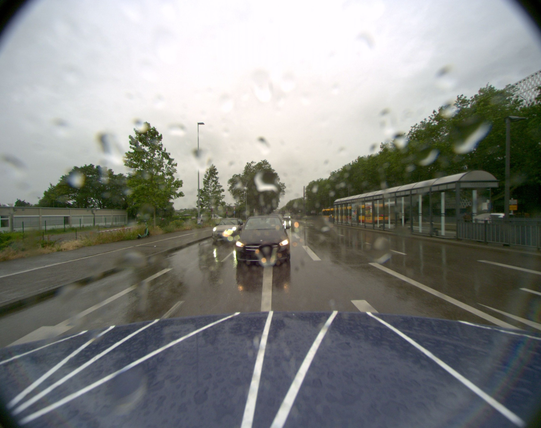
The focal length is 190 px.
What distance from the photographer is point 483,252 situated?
687 cm

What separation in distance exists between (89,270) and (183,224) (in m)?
13.4

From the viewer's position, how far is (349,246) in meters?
9.20

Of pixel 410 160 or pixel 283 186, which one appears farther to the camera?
pixel 283 186

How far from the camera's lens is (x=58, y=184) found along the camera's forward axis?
52.9m

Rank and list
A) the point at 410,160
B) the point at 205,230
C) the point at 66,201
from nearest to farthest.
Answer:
the point at 205,230 → the point at 410,160 → the point at 66,201

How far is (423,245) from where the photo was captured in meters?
9.12

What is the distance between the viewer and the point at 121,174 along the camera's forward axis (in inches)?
2300

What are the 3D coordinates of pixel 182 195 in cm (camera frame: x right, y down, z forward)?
(-771, -182, 1652)

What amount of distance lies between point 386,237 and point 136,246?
14.7 meters

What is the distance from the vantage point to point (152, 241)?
38.8 ft

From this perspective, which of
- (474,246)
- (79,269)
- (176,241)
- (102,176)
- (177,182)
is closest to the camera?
(79,269)

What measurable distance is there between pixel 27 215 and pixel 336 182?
71647 millimetres

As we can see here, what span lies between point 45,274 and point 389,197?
16.9 meters

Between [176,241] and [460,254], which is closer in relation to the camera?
[460,254]

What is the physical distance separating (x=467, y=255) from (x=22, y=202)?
97.6m

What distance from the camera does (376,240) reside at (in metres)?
15.1

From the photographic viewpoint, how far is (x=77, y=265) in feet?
20.9

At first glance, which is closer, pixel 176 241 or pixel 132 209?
pixel 176 241

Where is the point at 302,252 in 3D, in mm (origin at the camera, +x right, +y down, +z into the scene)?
(1350, 1574, 8165)

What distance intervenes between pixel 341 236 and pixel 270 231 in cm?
723

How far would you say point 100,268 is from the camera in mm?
6096

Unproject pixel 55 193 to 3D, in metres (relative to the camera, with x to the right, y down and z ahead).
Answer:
(-59.58, -6.33, 52.43)
